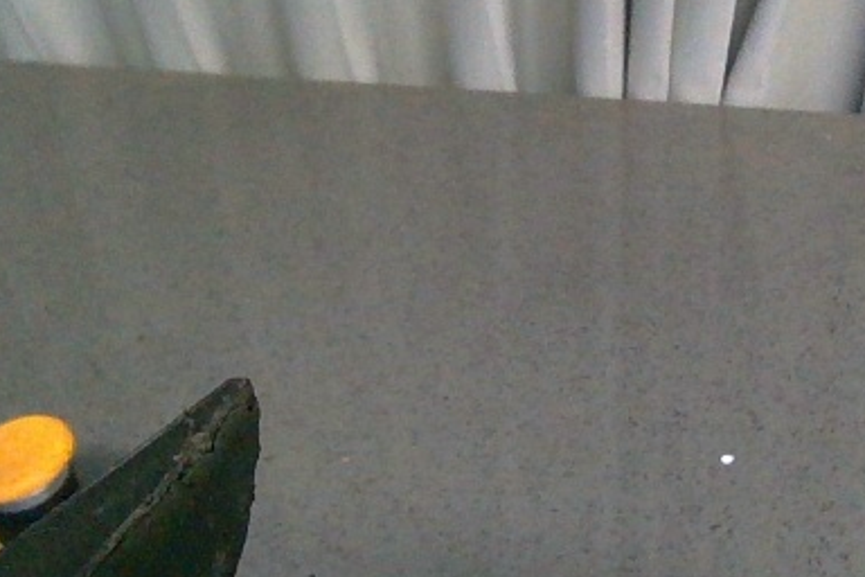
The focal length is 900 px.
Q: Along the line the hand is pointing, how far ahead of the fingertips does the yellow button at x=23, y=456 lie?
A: 15.1 centimetres forward.
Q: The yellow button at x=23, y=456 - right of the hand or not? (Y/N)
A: N.
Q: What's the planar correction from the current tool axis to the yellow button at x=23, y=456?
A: 19.6 centimetres left, 16.2 centimetres down.
